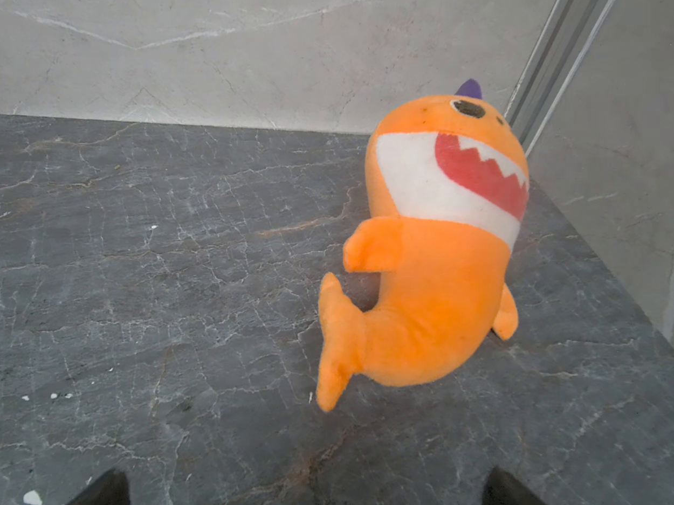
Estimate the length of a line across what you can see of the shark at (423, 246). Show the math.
Physical span ≈ 17.5 cm
Opposite edges: (412, 385), (436, 95)
Span in the image = √((436 - 412)² + (385 - 95)²) = 291 px
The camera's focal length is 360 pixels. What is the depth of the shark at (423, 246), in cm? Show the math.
Depth = focal length · physical span / span in the image = 360 · 17.5 / 291 = 21.6 cm
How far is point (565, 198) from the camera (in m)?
0.41
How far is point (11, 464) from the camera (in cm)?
17.1
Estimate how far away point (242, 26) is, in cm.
36.7
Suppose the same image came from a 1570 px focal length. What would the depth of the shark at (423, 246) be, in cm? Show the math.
Depth = focal length · physical span / span in the image = 1570 · 17.5 / 291 = 94.4 cm
